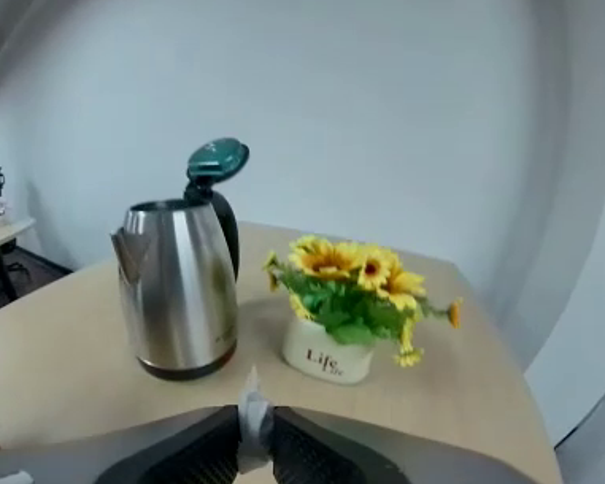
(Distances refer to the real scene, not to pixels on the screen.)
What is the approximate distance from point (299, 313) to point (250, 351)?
139 millimetres

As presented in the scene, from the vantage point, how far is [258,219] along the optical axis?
1.04 meters

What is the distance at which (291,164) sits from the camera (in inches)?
36.97

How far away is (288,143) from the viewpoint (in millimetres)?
921

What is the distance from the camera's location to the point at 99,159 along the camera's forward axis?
121.8cm

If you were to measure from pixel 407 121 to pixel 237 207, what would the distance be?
737 millimetres

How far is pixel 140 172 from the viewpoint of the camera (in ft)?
3.78

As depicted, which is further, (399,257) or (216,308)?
(399,257)

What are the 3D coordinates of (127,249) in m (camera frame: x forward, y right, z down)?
(0.195, -0.167, 0.001)

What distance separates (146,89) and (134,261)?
1284 millimetres

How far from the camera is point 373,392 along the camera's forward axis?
27.4 cm

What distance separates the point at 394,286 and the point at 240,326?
246 millimetres

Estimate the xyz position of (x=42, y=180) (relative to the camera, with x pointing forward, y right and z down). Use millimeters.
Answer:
(1500, -2393, -760)

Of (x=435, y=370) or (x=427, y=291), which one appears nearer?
(x=435, y=370)

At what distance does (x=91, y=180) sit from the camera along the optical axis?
4.255 feet

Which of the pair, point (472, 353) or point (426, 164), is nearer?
point (472, 353)

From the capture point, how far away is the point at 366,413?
24.2cm

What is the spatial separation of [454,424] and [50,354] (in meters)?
0.58

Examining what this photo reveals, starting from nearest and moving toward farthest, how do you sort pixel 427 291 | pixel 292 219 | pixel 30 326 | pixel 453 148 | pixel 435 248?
pixel 30 326
pixel 427 291
pixel 453 148
pixel 435 248
pixel 292 219

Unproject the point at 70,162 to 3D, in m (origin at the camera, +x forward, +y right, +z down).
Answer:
(1.312, -1.685, -0.713)

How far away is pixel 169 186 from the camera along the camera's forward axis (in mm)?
1131

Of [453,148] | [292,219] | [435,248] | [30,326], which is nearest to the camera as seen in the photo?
[30,326]

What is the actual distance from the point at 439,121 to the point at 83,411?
1.09 metres
